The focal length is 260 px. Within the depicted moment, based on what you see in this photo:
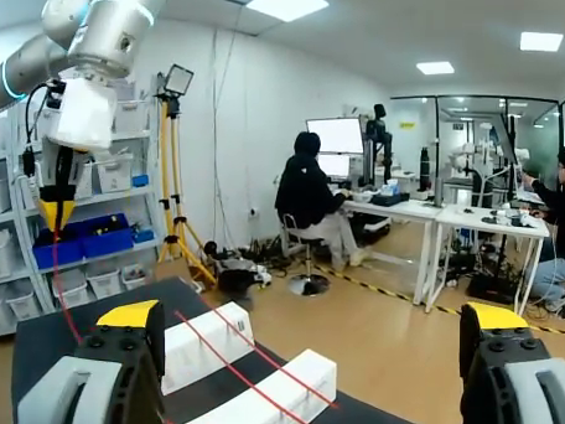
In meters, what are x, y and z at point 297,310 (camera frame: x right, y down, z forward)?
(0.104, 0.754, 1.900)

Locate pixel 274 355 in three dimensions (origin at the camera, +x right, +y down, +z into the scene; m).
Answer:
(-0.026, 0.322, 0.526)

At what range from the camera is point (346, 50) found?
3.30 metres

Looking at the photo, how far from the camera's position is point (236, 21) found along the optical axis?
2315mm

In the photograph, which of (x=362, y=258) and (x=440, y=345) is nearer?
(x=440, y=345)

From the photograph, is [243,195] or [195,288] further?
[243,195]

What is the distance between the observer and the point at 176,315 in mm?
667

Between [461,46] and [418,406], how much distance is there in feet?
13.15

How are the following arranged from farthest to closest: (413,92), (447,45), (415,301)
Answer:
(413,92)
(447,45)
(415,301)

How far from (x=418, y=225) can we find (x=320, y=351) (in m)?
2.93

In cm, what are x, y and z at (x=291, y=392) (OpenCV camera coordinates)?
(0.5, 26.1, 31.2)

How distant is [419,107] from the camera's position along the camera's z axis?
16.107ft

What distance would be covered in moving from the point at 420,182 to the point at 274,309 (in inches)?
160.17

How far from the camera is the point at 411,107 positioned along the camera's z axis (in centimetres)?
504.8

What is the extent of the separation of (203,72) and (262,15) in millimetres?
895

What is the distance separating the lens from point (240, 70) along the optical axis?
9.036 ft

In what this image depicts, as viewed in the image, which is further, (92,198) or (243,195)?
(243,195)

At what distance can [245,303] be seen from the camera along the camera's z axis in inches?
78.27

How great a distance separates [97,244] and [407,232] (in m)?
3.59

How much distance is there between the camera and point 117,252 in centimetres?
165.9

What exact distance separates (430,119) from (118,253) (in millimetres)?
5926

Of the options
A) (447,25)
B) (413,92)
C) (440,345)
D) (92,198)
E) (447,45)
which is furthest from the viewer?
(413,92)

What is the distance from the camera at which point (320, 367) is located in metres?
0.36
